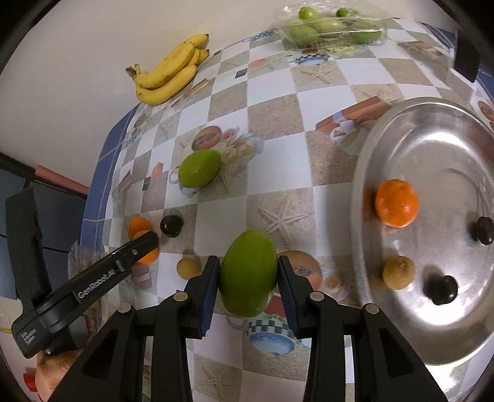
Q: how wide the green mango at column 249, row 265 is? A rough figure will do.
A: About 33mm across.
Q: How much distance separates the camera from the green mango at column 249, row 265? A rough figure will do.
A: It's roughly 101mm from the lens.
